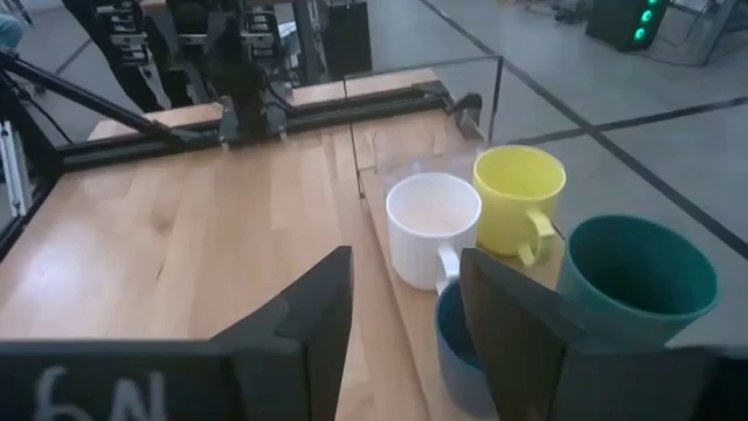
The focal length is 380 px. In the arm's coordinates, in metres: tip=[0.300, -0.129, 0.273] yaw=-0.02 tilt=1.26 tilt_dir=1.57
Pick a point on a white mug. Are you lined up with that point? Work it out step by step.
White mug: pixel (433, 220)
Where the gripper would land, going straight down: below the image
Gap right in the image ≈ 0.035 m
Gap up in the image ≈ 0.197 m
Image right, in the arm's axes = (cos(yaw), sin(yaw)) = (cos(-0.02), sin(-0.02)) = (1.000, -0.020)
Image up, in the arm's axes = (-sin(yaw), cos(yaw)) = (0.020, 1.000)
Move = gap right * image right + gap up * image up = 0.035 * (1.000, -0.020) + 0.197 * (0.020, 1.000) = (0.039, 0.196) m
Goal = tip + move = (0.300, -0.129) + (0.039, 0.196) = (0.339, 0.067) m
Length of the move = sqrt(0.039^2 + 0.196^2) = 0.200 m
Lined up (within 0.02 m)? 0.200 >= 0.02, so no
